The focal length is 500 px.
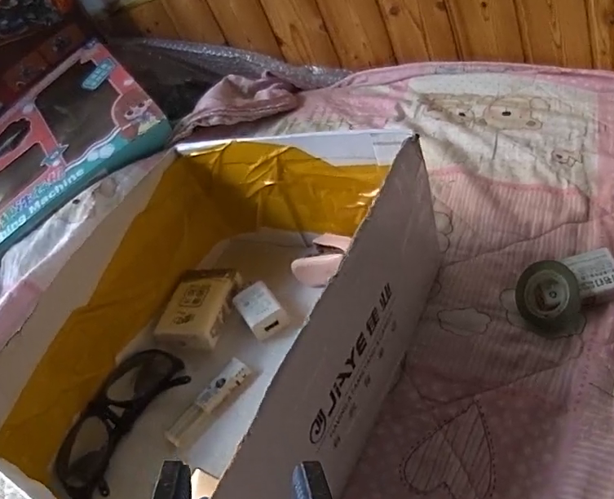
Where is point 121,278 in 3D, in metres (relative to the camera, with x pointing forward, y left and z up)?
(0.401, 0.155, -0.021)

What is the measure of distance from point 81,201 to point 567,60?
669 millimetres

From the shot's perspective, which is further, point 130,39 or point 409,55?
point 130,39

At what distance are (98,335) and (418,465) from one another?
0.268 m

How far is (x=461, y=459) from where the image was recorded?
27.2 cm

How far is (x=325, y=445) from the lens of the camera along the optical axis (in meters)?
0.247

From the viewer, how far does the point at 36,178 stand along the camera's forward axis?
0.675 meters

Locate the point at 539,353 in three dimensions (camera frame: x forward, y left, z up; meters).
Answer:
(0.312, -0.160, -0.063)

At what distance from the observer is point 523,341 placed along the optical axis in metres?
0.322

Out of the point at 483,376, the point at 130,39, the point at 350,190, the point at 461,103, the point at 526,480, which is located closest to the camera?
the point at 526,480

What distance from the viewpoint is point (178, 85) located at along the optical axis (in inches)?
32.24

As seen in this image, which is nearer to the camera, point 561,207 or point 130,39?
point 561,207

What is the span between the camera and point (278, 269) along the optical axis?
1.489 ft

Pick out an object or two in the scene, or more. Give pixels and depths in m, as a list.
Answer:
- box (324, 393): 0.239 m

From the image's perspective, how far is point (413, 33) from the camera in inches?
25.28

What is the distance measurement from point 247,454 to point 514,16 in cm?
60.3

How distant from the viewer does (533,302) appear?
1.093 ft

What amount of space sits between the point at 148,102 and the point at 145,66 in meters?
0.184
